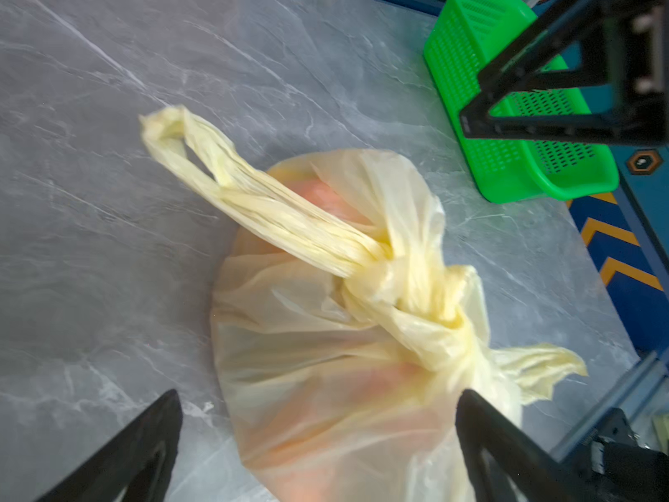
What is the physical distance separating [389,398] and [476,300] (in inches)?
2.57

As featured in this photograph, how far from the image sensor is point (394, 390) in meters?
0.144

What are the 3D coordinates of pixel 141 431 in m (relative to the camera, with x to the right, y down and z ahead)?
(-0.048, 0.042, 0.069)

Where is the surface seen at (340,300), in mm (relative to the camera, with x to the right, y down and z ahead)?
(3, 25, 155)

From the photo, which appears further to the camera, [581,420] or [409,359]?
[581,420]

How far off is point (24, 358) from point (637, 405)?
0.787m

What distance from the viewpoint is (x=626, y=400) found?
0.482m

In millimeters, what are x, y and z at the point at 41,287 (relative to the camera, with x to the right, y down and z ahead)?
(-215, 25, 195)

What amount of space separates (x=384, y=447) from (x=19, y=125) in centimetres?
34.6

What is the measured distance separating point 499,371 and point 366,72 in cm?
42.3

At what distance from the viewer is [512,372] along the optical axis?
0.650 feet

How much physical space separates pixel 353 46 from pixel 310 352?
0.449 m

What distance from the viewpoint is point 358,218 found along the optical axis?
0.161 meters

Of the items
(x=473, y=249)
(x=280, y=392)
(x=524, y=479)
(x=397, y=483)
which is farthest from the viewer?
(x=473, y=249)

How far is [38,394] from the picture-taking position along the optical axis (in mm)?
181

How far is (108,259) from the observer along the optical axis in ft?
0.716

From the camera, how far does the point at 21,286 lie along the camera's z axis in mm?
190

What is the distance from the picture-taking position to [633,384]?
50.4 cm

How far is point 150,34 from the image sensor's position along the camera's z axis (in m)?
0.288

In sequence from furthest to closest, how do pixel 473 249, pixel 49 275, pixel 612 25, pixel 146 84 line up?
pixel 473 249
pixel 146 84
pixel 49 275
pixel 612 25

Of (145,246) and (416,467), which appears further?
(145,246)

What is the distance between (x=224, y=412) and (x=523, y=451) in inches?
8.73
